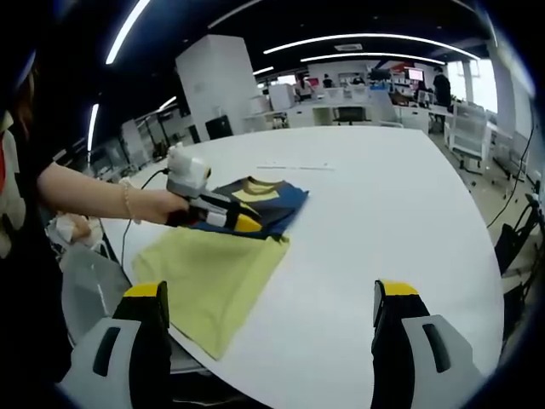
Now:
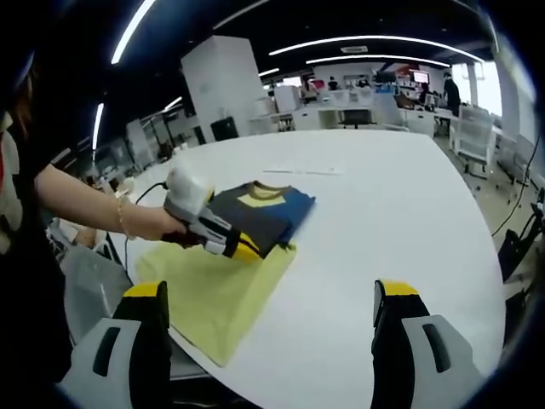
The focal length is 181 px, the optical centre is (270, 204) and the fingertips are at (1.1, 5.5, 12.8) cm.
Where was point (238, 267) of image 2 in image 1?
[232, 260]
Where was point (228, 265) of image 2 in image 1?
[223, 257]
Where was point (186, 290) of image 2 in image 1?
[183, 283]
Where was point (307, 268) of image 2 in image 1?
[301, 262]
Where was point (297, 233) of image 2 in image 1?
[291, 225]
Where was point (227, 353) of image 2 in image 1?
[222, 346]
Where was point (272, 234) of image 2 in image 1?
[266, 227]
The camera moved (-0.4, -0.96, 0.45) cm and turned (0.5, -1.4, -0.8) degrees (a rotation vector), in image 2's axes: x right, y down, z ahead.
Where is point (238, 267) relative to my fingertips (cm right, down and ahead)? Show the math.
In image 1: (232, 260)
Lens distortion: small
Without the rotation = (232, 260) rotated by (-0.5, 1.4, 0.8) degrees = (236, 261)
Parallax in y = 261 - 267 = -6 px, too small to triangulate
Estimated depth ≈ 31.7 cm
Right of the camera ≈ -6.0 cm
Down from the camera ≈ 11.8 cm
From the fingertips = (right, down, depth) - fingertips = (-6.0, 11.8, 31.7) - (1.1, 5.5, 12.8) = (-7.1, 6.3, 18.9) cm
Would the fingertips close on that exact spot? no
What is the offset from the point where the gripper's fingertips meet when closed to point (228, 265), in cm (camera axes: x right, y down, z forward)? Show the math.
In image 1: (223, 257)
Lens distortion: small
Without the rotation = (223, 257) rotated by (-0.5, 1.4, 0.8) degrees = (227, 258)
Parallax in y = 258 - 265 = -7 px, too small to triangulate
Estimated depth ≈ 32.7 cm
Right of the camera ≈ -8.0 cm
Down from the camera ≈ 11.8 cm
From the fingertips = (right, down, depth) - fingertips = (-8.0, 11.8, 32.7) - (1.1, 5.5, 12.8) = (-9.1, 6.3, 19.9) cm
Would the fingertips close on that exact spot? no
